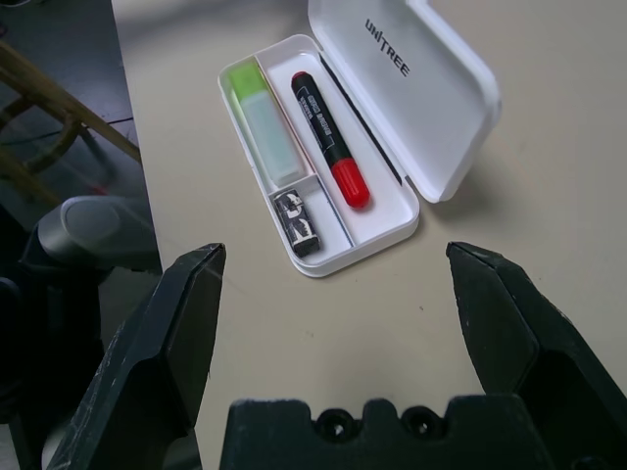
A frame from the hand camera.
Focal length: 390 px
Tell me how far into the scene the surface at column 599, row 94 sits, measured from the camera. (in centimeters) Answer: ~26.3 centimeters
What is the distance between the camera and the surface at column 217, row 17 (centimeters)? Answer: ~37.0 centimeters
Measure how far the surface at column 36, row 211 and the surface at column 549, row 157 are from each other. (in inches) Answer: ~57.0 inches
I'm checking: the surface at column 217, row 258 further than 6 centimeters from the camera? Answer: yes
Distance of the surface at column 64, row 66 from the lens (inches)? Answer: ~64.9 inches
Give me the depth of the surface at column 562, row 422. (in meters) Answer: ~0.075 meters
